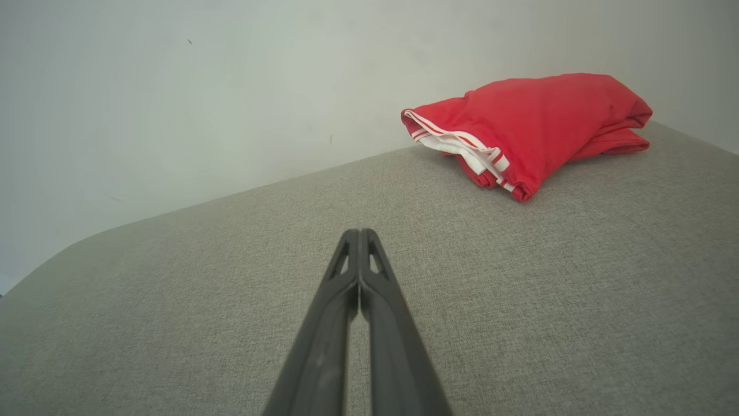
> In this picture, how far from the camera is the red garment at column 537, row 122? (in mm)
About 274 mm
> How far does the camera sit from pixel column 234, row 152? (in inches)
About 23.1 in
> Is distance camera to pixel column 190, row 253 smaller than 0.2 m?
No
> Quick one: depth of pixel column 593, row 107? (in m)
About 0.273 m
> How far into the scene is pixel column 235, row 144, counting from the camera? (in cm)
About 57.9 cm
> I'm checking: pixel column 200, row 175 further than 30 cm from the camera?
Yes
